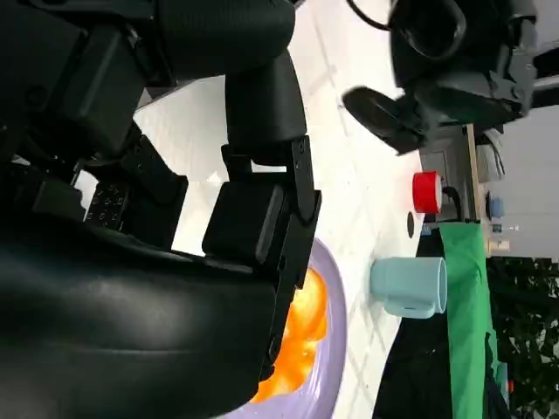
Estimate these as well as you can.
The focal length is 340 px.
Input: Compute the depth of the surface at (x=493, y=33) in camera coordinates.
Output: 20.1 cm
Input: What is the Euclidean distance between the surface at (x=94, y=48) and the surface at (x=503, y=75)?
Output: 22.4 cm
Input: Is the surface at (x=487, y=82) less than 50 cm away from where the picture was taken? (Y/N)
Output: Y
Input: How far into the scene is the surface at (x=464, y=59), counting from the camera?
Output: 20.5 cm
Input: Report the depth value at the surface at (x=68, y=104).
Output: 5.6 cm
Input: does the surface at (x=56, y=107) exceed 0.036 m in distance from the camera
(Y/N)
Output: Y
